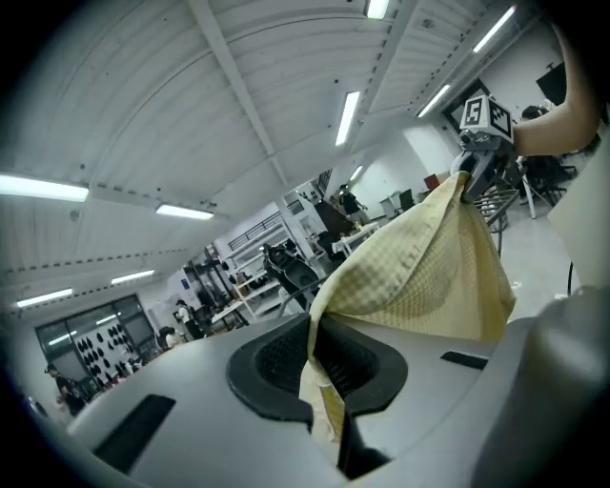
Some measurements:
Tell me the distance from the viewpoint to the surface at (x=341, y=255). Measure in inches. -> 146.3
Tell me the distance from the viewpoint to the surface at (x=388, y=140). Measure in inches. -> 132.7
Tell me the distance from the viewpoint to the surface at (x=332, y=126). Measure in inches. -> 94.3
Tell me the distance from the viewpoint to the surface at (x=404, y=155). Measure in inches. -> 126.5
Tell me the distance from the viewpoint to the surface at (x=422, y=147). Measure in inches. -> 109.6
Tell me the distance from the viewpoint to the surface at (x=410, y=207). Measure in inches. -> 133.4
